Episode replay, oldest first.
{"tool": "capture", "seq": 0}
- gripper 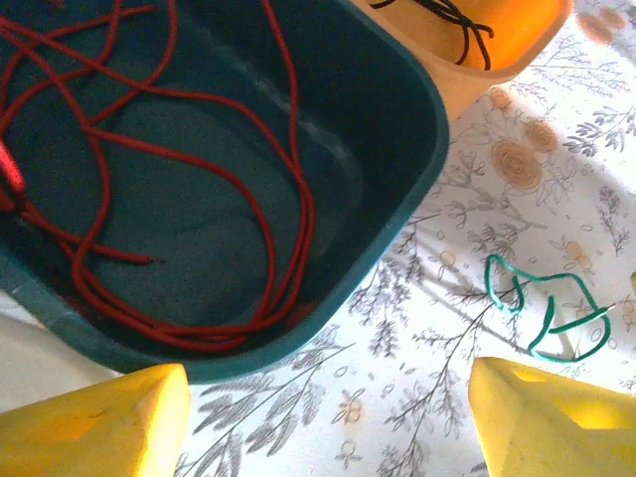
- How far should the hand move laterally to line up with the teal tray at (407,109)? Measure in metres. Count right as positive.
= 0.036
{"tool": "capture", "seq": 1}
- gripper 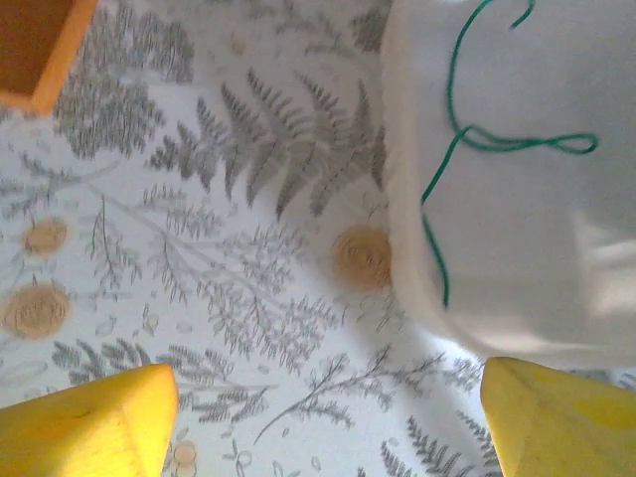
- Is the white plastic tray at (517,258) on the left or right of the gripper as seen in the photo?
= right
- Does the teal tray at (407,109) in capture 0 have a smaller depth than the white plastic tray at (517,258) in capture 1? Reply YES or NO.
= YES
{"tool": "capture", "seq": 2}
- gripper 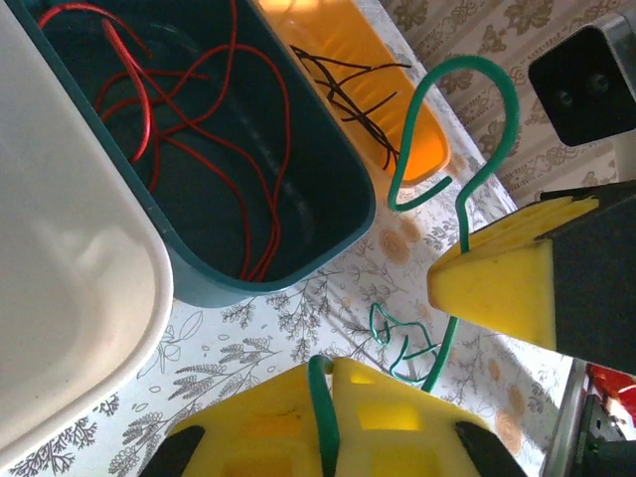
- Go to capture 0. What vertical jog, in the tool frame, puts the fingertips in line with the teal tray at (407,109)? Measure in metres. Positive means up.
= 0.049
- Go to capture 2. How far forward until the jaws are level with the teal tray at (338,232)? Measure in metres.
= 0.183
